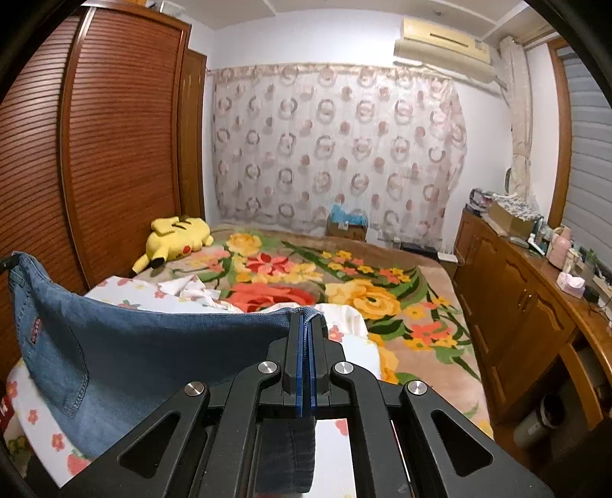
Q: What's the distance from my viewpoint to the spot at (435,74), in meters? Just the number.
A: 1.3
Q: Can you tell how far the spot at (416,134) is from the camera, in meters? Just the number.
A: 1.6
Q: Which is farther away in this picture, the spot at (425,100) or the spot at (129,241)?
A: spot at (425,100)
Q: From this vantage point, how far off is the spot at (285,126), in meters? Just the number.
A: 1.9
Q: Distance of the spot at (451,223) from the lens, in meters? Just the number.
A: 1.8
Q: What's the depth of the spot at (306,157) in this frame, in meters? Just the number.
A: 1.9
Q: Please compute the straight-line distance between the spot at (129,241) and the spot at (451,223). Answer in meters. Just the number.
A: 2.3
